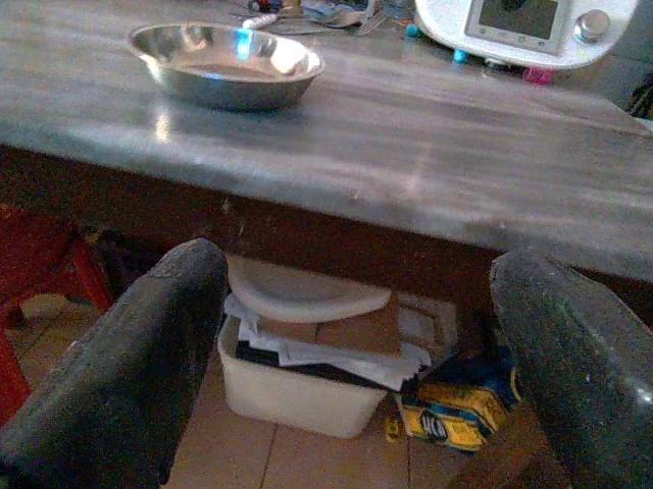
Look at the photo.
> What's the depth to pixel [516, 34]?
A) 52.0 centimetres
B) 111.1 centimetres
A
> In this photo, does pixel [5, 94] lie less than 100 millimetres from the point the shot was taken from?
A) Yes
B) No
B
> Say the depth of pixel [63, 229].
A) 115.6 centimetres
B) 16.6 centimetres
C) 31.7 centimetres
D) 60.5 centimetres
D
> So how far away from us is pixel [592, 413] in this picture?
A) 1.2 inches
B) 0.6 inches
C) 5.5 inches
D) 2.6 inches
D
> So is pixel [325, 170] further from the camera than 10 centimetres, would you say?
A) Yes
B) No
A
